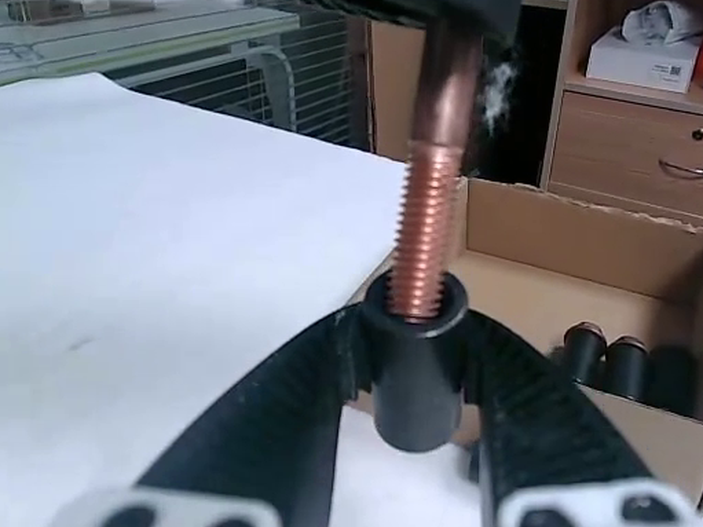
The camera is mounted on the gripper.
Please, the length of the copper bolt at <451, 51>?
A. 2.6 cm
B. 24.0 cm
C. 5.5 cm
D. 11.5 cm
C.
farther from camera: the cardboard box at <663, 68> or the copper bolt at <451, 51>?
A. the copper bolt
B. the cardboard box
B.
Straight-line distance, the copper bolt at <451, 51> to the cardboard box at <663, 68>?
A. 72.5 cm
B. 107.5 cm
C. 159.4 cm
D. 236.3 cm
B.
